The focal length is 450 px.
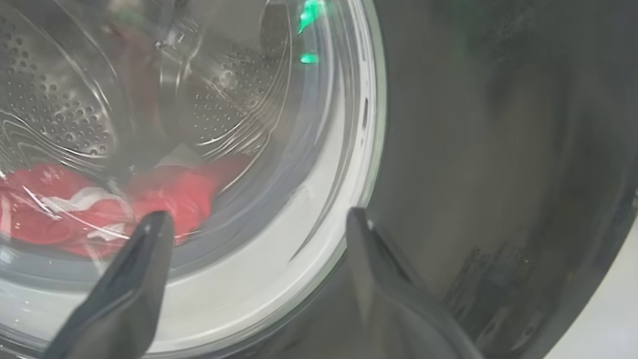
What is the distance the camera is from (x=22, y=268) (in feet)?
0.962

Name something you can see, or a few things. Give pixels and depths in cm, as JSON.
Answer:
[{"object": "red clothes", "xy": [85, 210], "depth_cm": 32.9}]

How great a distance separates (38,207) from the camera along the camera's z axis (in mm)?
312

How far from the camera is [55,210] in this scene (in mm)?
317

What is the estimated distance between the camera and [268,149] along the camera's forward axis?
1.062ft

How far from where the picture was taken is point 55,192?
324 mm

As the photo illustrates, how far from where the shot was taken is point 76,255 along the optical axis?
12.34 inches

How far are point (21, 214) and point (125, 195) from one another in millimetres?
76

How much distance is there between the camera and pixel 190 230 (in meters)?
0.336

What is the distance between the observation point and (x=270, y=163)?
0.325 m

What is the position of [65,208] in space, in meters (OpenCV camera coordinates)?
(-0.196, 0.024, 0.322)

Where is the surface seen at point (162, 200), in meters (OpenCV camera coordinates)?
(-0.123, 0.017, 0.339)
